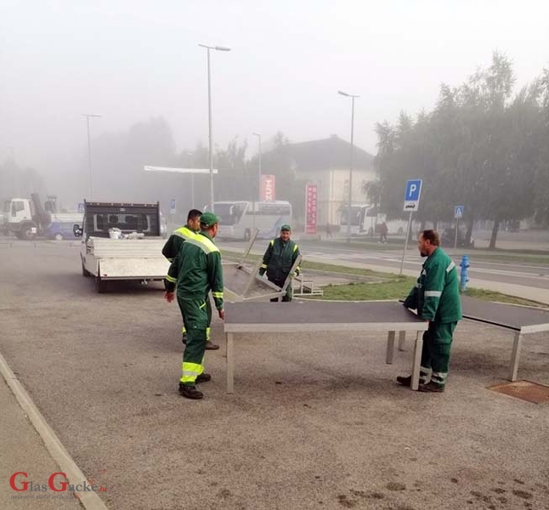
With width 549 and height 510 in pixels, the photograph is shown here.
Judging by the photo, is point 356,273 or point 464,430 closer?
point 464,430

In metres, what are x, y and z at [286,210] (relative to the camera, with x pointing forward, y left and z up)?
(43.38, -1.10, 3.98)

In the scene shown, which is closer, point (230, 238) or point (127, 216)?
point (127, 216)

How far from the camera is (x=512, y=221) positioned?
108 ft

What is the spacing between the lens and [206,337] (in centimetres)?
484

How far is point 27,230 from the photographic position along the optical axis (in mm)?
34250

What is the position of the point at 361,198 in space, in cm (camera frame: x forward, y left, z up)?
(7438, -1332, 864)

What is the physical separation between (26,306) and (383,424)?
7.64 m

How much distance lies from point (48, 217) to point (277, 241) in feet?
103

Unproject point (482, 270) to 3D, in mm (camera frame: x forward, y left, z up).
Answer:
(18688, -7985, -604)

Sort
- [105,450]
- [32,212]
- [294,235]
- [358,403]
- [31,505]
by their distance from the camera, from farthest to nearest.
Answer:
1. [294,235]
2. [32,212]
3. [358,403]
4. [105,450]
5. [31,505]

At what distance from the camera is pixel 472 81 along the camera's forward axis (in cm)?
3331

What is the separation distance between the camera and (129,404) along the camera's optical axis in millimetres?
4520

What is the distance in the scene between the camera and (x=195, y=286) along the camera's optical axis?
189 inches

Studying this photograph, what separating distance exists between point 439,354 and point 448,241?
32430 mm

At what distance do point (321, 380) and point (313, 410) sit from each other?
0.87 metres

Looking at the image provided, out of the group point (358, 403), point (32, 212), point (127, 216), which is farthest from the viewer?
point (32, 212)

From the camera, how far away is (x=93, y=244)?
35.5ft

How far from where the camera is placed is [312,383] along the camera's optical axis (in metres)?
5.22

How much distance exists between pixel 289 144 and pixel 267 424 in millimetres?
60658

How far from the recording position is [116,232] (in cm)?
1234

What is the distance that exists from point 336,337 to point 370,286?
4866 millimetres
